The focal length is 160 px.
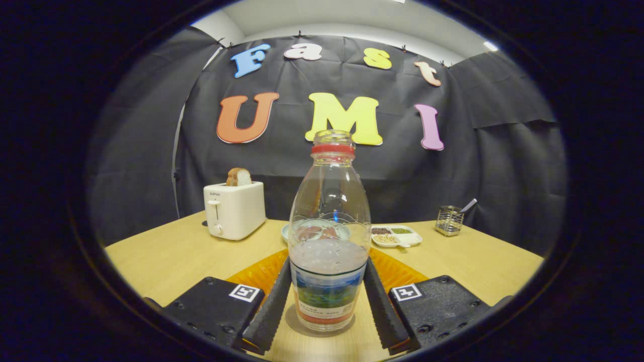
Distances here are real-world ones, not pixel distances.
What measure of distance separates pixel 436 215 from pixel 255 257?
850 millimetres

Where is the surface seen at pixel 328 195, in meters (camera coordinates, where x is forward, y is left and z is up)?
(0.101, -0.001, -0.006)

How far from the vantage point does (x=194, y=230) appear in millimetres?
375

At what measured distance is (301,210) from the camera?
0.104m

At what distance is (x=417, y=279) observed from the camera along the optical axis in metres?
0.079

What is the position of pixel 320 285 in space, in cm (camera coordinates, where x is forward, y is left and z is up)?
(9.1, 0.4, -7.5)

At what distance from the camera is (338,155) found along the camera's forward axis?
0.349 ft

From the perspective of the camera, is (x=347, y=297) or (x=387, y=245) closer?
(x=347, y=297)

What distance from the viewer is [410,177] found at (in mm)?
698

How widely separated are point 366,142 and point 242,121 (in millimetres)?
574

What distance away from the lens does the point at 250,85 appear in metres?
0.633

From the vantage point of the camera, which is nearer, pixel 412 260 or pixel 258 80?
pixel 412 260

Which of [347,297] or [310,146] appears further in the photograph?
[310,146]

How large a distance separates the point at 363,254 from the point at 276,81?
2.980 ft

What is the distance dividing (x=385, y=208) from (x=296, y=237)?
658mm

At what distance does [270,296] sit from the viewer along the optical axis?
0.070 metres

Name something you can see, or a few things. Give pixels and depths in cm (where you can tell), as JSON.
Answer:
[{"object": "wire holder", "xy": [449, 220]}, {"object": "clear bottle", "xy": [329, 211]}, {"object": "wooden table", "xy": [166, 256]}, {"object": "pale blue dish", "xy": [287, 232]}, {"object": "white toaster", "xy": [234, 208], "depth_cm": 36.5}, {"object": "orange ribbed mat", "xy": [256, 274], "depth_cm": 9.3}]

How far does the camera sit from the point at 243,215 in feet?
1.306
